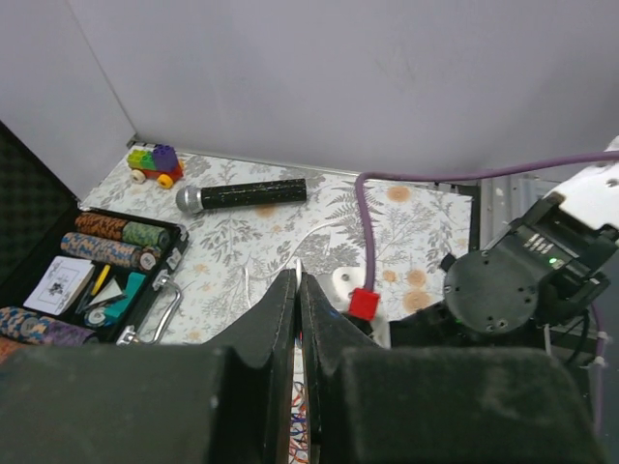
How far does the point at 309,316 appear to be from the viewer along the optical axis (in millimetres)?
96

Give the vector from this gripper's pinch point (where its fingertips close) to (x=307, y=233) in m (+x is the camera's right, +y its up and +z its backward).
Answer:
(0.010, 0.021, -0.487)

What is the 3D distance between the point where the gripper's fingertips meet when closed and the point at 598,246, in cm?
26.3

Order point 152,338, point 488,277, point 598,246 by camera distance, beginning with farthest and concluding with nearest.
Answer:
point 152,338, point 598,246, point 488,277

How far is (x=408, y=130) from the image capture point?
65.5 centimetres

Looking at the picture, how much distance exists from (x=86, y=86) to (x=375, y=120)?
1.804 ft

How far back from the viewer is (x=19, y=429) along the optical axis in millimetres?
29

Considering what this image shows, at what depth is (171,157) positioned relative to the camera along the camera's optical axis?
71.3cm

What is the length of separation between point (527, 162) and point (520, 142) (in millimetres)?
45

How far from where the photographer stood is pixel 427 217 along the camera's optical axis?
0.64 m

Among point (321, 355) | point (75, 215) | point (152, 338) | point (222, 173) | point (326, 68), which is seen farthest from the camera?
point (222, 173)

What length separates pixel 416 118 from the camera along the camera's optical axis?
2.082 ft

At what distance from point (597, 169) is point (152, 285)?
54.2 centimetres

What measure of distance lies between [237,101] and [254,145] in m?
0.10

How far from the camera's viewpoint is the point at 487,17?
1.612 feet

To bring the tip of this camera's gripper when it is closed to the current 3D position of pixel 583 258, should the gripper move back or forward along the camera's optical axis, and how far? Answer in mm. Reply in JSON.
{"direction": "forward", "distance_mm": 137}

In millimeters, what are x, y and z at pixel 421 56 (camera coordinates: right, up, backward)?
(176, 264, -555)

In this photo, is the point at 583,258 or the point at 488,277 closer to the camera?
the point at 488,277

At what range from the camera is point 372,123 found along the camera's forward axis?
0.67 meters

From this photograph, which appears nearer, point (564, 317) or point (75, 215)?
point (564, 317)

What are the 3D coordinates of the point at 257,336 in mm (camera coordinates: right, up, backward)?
(-10, -22, -83)

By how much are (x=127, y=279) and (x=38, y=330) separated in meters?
0.13

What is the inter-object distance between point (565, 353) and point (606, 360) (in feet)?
0.15

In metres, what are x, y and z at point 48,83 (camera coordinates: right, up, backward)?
(-0.437, 0.263, -0.648)

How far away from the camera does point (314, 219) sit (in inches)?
25.75

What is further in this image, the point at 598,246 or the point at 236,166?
the point at 236,166

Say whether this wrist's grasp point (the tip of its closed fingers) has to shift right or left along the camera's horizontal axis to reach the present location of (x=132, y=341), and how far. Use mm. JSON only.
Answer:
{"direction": "left", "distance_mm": 230}
